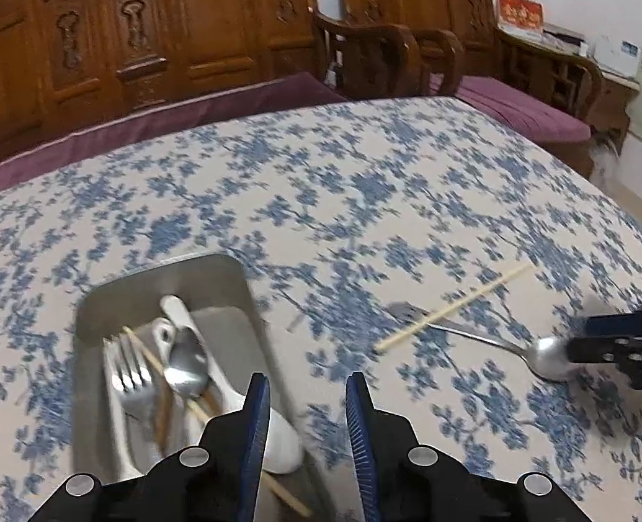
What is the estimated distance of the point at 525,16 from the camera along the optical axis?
51.06 inches

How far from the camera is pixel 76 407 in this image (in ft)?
0.56

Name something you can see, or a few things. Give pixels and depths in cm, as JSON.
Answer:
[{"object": "white spoon", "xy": [177, 311], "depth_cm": 25.7}, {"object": "steel tray", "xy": [210, 276], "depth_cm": 26.4}, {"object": "metal spoon", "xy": [185, 364], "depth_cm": 22.2}, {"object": "chopstick", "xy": [149, 356], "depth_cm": 24.8}, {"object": "fork", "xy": [129, 378], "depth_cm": 23.3}]

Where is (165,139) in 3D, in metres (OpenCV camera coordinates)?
(-0.248, -0.200, 0.558)

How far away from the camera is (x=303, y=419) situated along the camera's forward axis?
0.736ft

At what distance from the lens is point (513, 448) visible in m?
0.20

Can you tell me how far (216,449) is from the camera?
0.272 feet

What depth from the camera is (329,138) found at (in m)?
0.54

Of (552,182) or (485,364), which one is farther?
(552,182)

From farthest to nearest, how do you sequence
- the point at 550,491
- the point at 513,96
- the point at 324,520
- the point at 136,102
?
the point at 513,96, the point at 136,102, the point at 324,520, the point at 550,491

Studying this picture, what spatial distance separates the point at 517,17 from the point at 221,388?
1868mm

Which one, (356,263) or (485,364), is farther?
(356,263)

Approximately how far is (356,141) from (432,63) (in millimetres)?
615

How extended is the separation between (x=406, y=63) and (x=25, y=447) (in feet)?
2.85

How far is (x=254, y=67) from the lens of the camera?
1118mm

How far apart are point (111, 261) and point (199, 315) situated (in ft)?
0.44

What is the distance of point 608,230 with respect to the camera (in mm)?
390

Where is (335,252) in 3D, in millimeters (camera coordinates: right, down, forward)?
(13, -7, 343)
